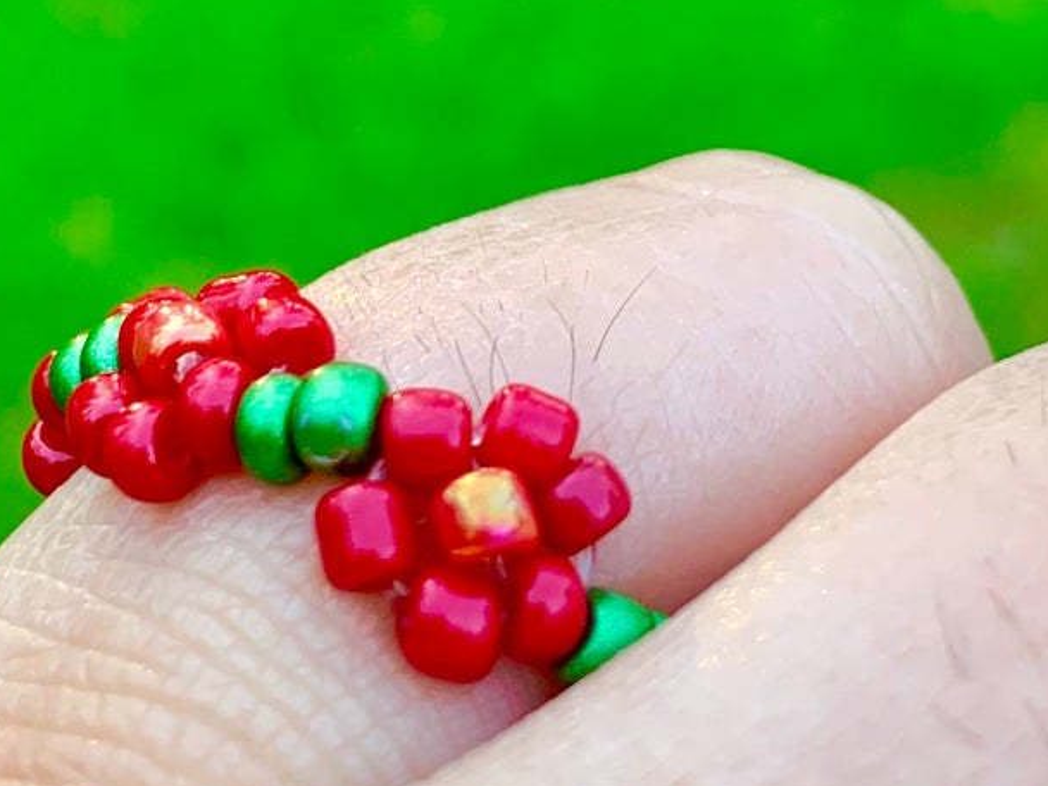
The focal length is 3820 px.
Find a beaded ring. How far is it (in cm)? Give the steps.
Position in the image: (381, 449)
Edge pixels: (73, 340), (655, 614)
Size in the image = sqrt((655 - 73)^2 + (614 - 340)^2) = 643 px
True size ≈ 1.9 cm
Distance = focal length * true size / size in the image = 3820 * 1.9 / 643 = 11.3 cm
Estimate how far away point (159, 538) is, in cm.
11.5
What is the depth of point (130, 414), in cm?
11.6
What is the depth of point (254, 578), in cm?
11.2
